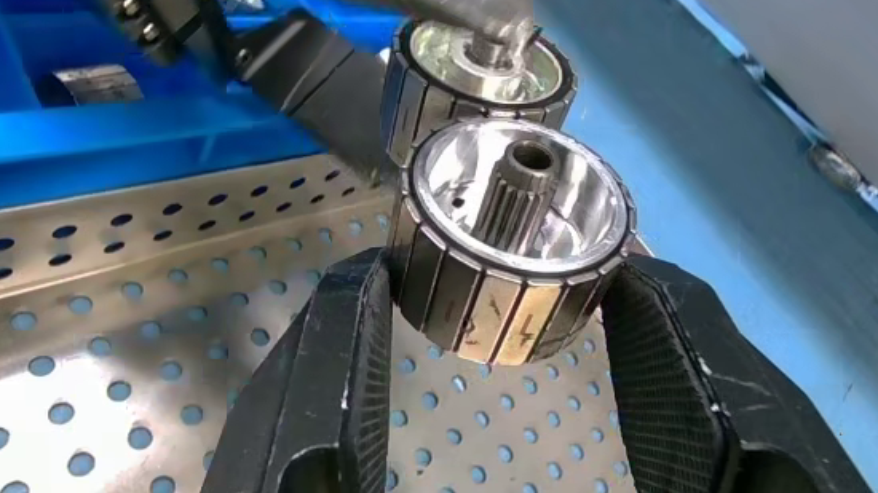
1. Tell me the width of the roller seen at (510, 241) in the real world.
3.2 cm.
